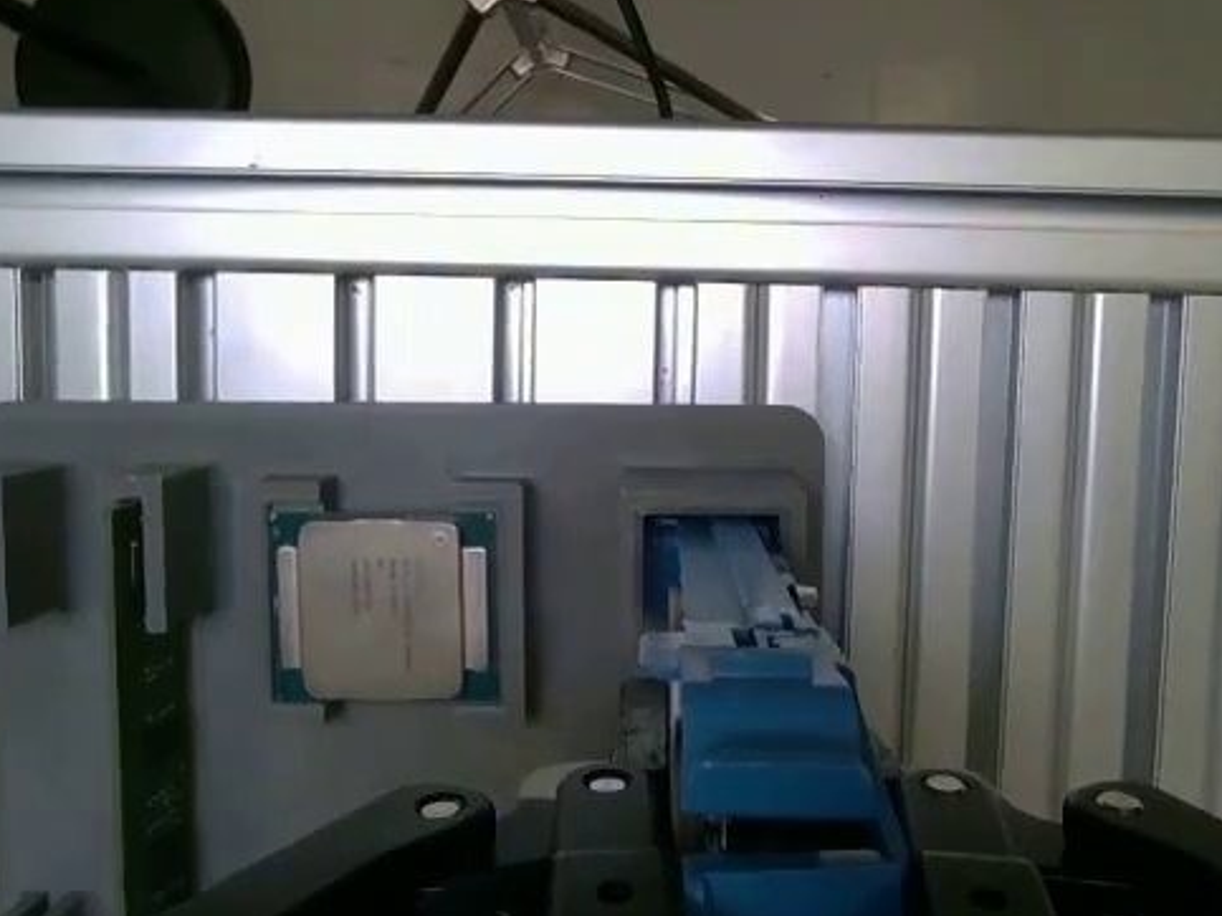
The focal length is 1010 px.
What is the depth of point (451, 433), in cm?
24.0
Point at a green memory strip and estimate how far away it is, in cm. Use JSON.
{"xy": [155, 659], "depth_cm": 23.1}
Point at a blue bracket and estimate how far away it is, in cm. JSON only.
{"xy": [795, 884], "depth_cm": 9.1}
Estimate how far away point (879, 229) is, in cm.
24.5
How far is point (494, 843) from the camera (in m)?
0.105
